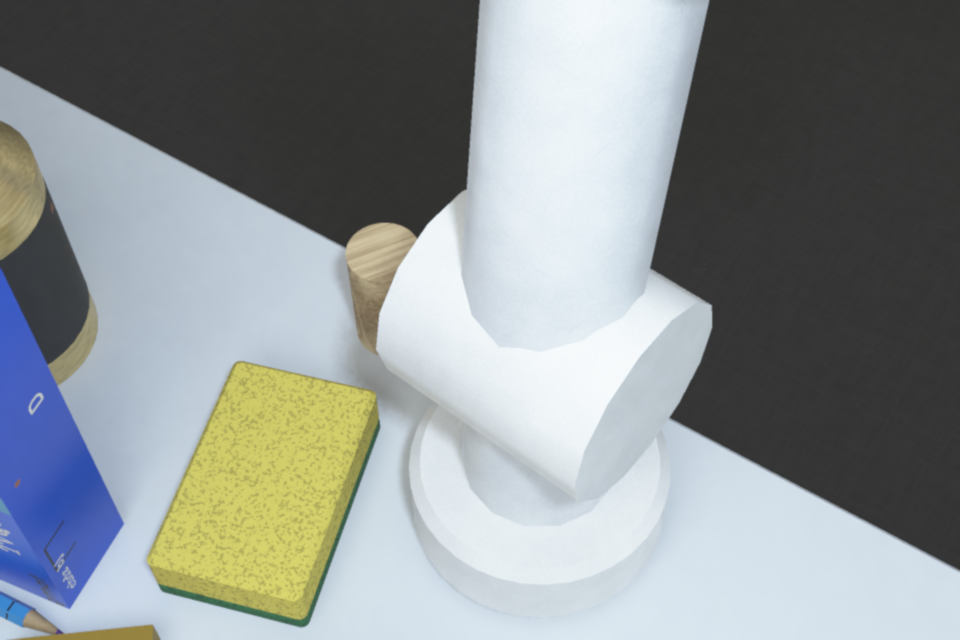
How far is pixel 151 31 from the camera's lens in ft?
5.906

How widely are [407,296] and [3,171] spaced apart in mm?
165

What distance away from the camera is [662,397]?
1.402 ft

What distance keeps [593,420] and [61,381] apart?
257mm

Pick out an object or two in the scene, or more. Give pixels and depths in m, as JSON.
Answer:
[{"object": "sponge", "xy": [267, 494], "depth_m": 0.494}]

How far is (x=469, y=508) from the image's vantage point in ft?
1.572

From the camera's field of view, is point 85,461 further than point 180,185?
No

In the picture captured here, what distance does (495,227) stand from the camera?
36.7 centimetres

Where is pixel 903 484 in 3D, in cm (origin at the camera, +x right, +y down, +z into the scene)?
(42.5, 16.5, 140.4)

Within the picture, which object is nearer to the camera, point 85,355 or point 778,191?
point 85,355

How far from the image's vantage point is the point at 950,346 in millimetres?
1500

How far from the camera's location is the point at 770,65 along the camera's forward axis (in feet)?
5.735

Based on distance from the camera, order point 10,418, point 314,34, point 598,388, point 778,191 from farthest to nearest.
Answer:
point 314,34 → point 778,191 → point 10,418 → point 598,388

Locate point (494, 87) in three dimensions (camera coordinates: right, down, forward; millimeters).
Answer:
(3, -56, 336)

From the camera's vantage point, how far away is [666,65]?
0.322 m

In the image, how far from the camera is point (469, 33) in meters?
1.789

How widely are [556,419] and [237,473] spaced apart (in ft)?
0.508

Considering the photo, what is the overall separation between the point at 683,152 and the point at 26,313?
123.9cm
